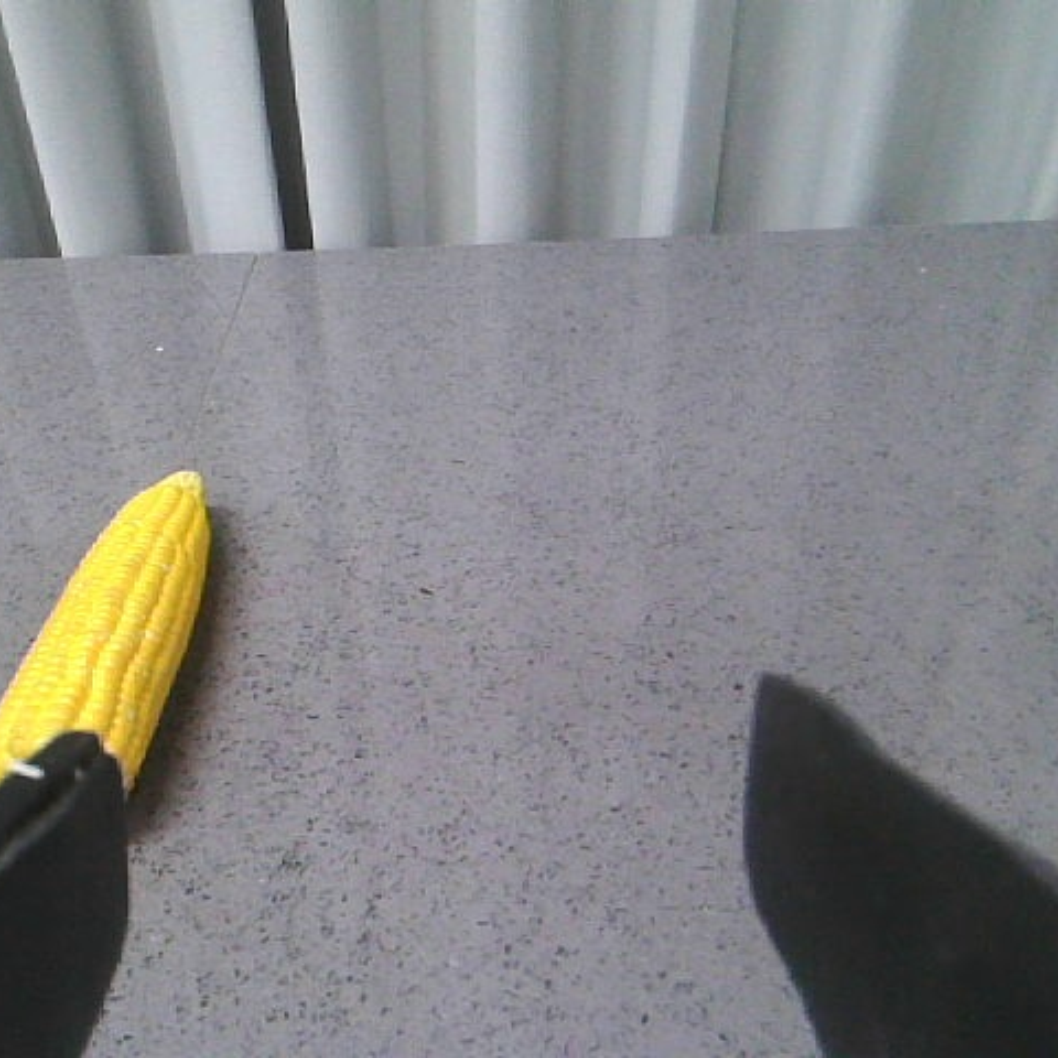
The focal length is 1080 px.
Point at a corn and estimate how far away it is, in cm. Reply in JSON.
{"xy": [98, 671], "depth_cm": 34.6}
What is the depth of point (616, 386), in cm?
57.0
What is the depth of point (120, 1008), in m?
0.304
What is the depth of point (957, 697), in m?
0.384
